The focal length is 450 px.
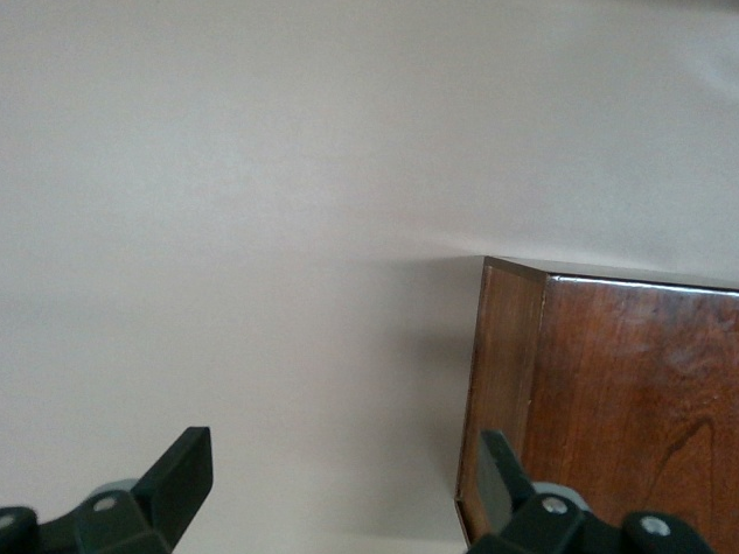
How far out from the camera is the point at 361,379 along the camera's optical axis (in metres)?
0.61

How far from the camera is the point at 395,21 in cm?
55.7

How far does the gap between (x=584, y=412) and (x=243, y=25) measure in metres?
0.57

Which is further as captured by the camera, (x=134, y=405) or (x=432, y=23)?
(x=134, y=405)

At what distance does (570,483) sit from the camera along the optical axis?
398 millimetres

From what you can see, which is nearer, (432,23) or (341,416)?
(432,23)

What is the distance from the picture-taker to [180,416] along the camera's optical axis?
2.018 ft

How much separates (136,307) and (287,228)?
0.752 feet

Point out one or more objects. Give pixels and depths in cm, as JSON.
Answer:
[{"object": "box", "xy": [614, 406], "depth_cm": 39.0}]

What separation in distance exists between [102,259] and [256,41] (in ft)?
1.12

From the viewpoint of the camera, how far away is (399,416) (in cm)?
61.4

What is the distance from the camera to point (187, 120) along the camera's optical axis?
572 millimetres

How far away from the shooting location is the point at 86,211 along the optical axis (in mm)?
585

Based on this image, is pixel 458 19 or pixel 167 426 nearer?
pixel 458 19

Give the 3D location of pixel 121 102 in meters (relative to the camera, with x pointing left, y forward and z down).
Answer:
(0.312, 0.570, -0.220)

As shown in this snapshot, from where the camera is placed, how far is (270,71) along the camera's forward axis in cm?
56.5

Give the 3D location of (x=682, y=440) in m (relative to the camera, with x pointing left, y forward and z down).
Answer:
(-0.277, 0.393, 0.145)

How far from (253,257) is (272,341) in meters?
0.11
